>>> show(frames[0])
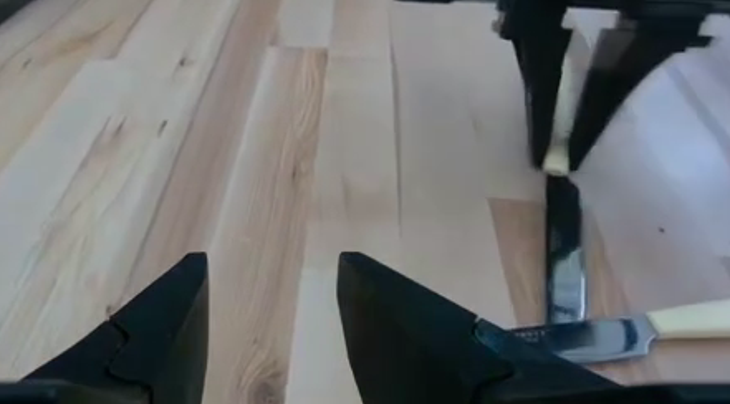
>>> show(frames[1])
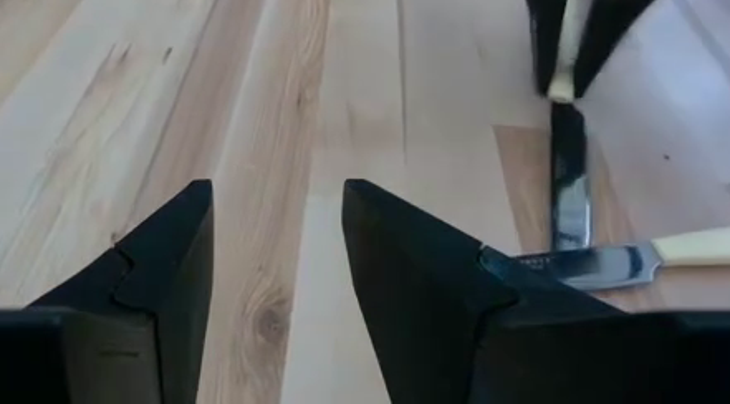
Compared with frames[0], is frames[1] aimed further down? yes
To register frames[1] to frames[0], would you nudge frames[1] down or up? down
